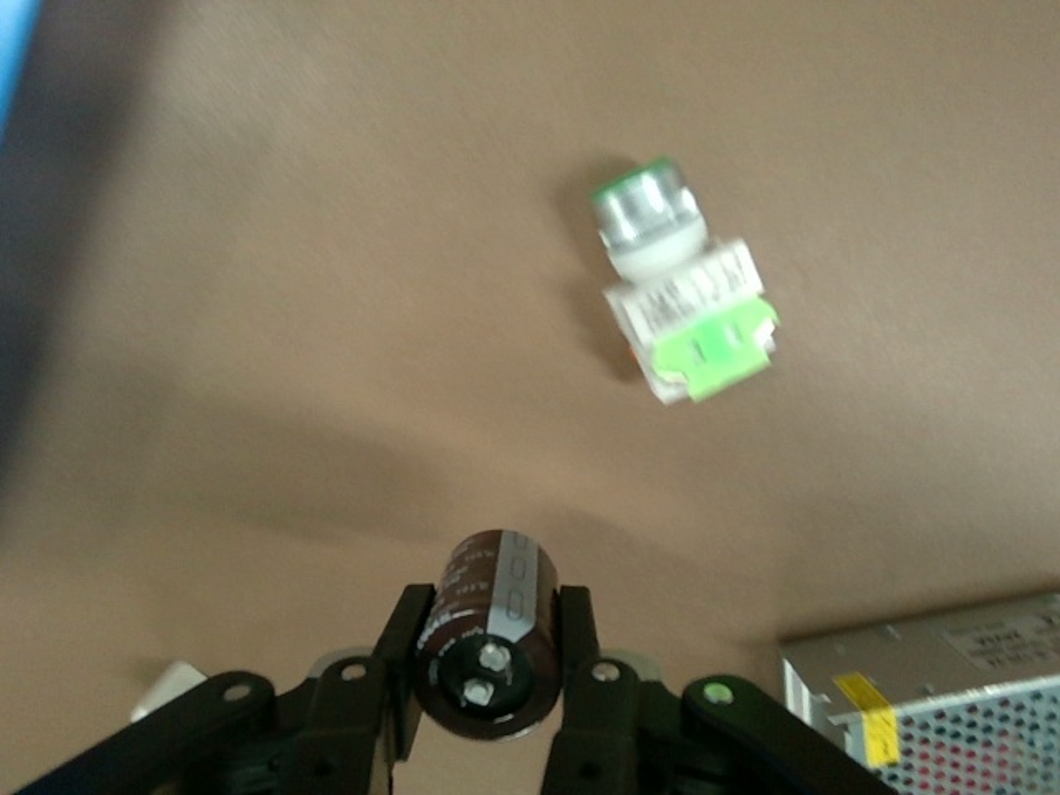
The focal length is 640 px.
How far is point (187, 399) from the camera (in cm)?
19.6
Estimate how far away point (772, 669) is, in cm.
23.9
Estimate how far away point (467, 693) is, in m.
0.128
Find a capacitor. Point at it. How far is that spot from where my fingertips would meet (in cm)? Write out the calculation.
Where the fingertips would meet: at (495, 647), depth ≈ 16.4 cm
Capacitor: at (487, 653), depth ≈ 12.7 cm
Forward = object depth − fingertip depth = 12.7 − 16.4 = -3.7 cm
Right of the fingertips ≈ 0.1 cm
Down from the fingertips ≈ -1.3 cm
Total distance = √(forward² + right² + down²) = √((-3.7)² + 0.1² + (-1.3)²) = 3.9 cm
